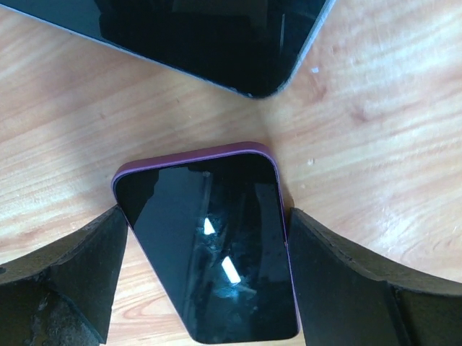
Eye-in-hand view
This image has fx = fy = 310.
Input: distance from camera to the dark phone near (199, 200)?
Options: 1 centimetre | 14 centimetres | 6 centimetres | 3 centimetres
Output: 14 centimetres
